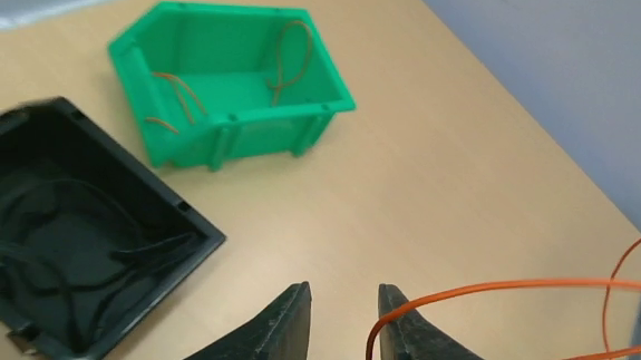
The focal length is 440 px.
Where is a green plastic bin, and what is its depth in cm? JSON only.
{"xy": [198, 67], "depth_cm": 42.0}
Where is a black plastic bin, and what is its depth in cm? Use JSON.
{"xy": [100, 240], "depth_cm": 32.8}
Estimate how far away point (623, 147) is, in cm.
69.0
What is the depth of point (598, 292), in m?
0.601
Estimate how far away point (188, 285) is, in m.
0.347
